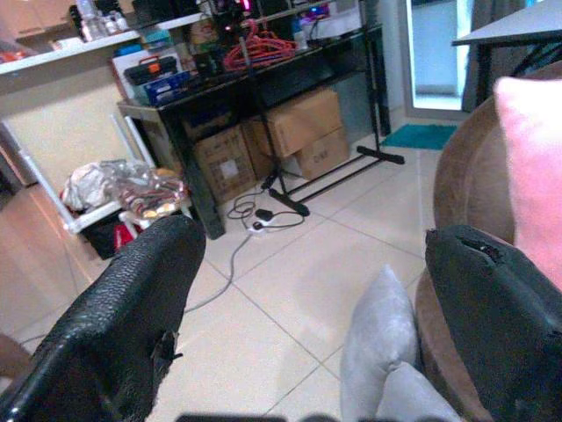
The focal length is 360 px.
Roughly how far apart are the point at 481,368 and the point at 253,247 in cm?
156.6

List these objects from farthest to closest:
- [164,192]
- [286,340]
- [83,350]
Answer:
[164,192] → [286,340] → [83,350]

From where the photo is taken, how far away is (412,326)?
67.3cm

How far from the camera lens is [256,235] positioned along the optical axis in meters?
1.705

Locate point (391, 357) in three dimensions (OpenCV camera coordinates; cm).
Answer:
(18.4, 25.3, 61.8)

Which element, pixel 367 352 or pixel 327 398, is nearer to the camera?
pixel 367 352

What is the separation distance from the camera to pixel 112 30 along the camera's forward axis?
1.877m

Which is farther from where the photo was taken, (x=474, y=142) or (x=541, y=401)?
(x=474, y=142)

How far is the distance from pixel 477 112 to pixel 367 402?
0.615 meters

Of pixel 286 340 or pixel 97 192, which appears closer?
pixel 286 340

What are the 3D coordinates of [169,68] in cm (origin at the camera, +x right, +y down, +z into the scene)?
(-59.3, -73.9, 184.0)

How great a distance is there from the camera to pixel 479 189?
0.685m

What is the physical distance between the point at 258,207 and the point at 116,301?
1.870m

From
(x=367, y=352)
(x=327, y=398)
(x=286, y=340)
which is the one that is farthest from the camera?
(x=286, y=340)

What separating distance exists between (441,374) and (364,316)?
0.584 feet

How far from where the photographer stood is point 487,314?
0.072m

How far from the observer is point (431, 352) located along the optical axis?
2.056 ft

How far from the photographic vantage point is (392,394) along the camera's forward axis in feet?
1.914

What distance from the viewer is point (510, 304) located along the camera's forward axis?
6.7 cm

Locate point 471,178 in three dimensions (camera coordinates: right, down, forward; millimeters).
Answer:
(358, -64, 686)

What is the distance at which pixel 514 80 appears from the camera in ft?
1.155

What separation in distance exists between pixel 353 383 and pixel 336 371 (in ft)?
0.981
